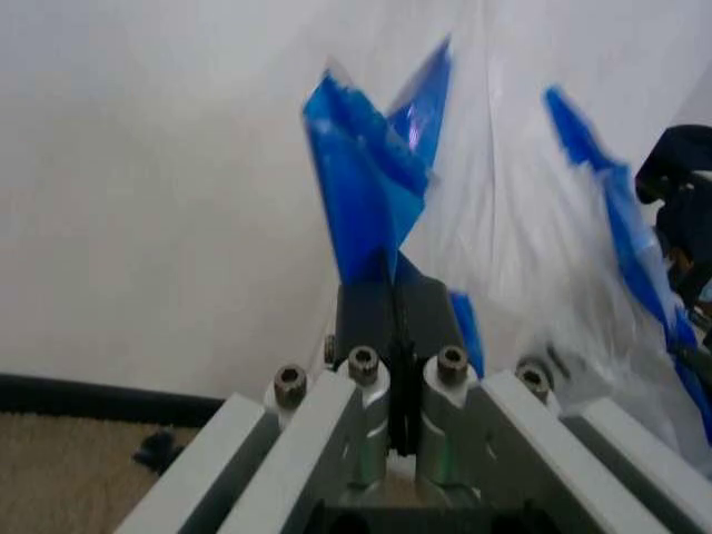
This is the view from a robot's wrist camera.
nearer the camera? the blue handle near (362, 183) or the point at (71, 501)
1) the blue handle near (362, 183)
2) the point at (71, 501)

1

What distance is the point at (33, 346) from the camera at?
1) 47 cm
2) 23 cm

1

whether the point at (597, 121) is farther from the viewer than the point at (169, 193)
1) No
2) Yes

2

